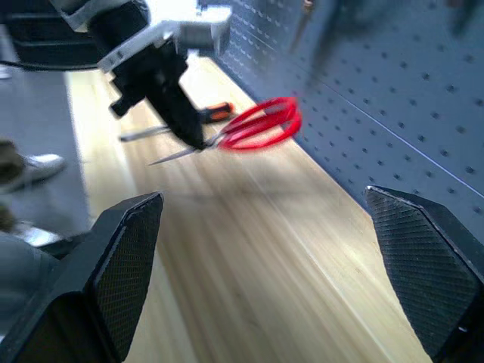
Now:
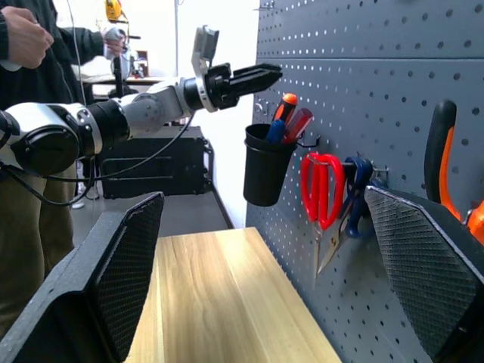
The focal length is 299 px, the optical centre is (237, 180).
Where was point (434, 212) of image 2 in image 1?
on the gripper
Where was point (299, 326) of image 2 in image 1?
hidden
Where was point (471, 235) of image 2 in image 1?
on the gripper
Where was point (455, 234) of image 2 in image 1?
on the gripper
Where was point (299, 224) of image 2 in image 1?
[259, 31]
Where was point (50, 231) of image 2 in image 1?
out of view
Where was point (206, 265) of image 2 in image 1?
hidden
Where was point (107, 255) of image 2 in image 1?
on the gripper
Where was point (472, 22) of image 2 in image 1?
out of view
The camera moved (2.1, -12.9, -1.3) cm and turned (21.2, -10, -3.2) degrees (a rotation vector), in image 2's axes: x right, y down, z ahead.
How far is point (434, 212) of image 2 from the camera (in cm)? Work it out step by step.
Match in image 1: it moves with the camera, so can't triangulate
Estimated depth ≈ 7.5 cm
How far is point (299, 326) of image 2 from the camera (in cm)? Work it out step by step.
Match in image 1: hidden, so can't triangulate
Estimated depth ≈ 46.3 cm
